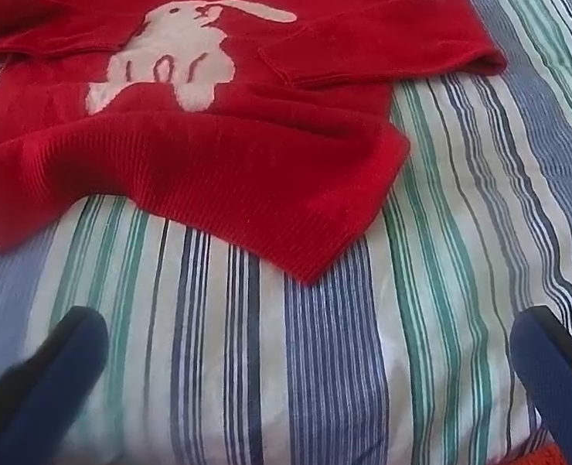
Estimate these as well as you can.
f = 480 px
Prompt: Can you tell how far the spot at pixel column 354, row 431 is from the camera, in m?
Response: about 0.217 m

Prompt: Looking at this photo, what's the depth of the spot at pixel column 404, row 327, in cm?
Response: about 23.1 cm

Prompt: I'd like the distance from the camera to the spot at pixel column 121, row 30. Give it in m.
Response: about 0.357 m

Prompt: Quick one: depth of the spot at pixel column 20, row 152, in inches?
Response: about 10.9 in

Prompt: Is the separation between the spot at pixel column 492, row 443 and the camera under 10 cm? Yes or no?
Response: no

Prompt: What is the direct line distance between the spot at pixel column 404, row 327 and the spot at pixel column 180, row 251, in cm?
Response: about 12.2 cm

